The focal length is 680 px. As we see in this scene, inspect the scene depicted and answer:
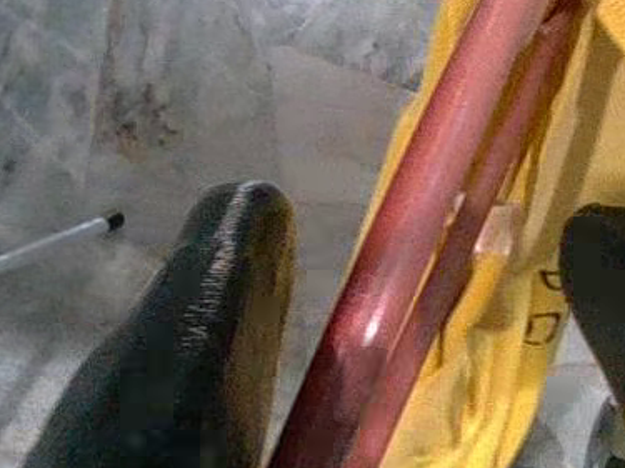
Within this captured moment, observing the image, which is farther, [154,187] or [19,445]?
[154,187]

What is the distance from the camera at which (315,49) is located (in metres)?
1.262

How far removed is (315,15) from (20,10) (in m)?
0.565

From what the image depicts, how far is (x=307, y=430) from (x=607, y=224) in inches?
1.96

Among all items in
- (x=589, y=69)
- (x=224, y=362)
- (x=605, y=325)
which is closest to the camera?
(x=224, y=362)

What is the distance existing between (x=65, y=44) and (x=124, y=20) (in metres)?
0.116

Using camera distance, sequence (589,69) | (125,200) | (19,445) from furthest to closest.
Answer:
1. (125,200)
2. (19,445)
3. (589,69)

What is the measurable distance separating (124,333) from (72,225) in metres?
1.024

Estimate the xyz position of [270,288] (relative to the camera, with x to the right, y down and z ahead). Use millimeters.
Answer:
(-5, 6, 83)

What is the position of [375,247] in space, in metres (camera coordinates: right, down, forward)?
(0.009, 0.002, 0.099)

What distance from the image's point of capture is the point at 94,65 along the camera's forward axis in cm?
124.6

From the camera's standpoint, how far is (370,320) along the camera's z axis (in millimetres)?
94

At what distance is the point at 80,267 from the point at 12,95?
0.399 metres

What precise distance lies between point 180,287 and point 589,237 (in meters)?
0.060

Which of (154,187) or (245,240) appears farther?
(154,187)

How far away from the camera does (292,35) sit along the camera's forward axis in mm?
1288

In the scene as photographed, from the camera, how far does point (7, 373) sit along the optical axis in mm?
911

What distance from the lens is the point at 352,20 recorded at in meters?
1.309

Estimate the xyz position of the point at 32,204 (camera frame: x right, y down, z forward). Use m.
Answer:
(-0.412, -0.047, 1.062)

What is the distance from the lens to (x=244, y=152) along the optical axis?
110.9 cm

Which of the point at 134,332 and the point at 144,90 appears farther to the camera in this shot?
the point at 144,90

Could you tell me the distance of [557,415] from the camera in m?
0.825

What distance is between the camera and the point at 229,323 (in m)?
0.067
